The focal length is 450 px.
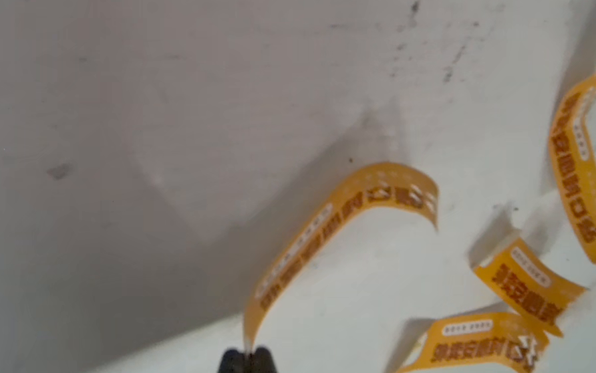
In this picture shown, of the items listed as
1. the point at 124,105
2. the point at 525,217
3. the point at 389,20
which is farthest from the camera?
the point at 525,217

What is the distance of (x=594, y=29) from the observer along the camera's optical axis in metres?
0.15

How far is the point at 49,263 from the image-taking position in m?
0.08

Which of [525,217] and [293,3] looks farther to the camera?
[525,217]

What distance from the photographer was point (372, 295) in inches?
5.59

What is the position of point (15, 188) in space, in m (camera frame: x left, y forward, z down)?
(0.048, 0.072, 0.000)

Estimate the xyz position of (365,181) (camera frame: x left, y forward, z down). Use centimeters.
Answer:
(-1.6, 11.8, -0.2)

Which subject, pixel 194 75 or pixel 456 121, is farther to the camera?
pixel 456 121

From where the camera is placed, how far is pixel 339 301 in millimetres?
135

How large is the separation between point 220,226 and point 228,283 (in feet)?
0.05

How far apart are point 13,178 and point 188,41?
0.120 ft

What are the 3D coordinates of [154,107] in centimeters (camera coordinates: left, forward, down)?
(2.6, 7.9, -1.4)

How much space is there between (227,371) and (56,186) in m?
0.04

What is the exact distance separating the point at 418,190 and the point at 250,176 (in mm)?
53

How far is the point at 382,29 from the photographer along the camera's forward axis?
0.10 meters

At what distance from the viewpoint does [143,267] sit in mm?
93

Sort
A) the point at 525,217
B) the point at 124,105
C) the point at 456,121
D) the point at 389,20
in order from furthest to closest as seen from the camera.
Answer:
the point at 525,217, the point at 456,121, the point at 389,20, the point at 124,105

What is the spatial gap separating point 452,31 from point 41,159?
0.10m

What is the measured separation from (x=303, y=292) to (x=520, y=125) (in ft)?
0.27

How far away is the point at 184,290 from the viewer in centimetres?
10.2

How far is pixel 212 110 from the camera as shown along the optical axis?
0.09 m

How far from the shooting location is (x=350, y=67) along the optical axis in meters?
0.10

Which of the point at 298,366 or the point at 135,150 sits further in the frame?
the point at 298,366
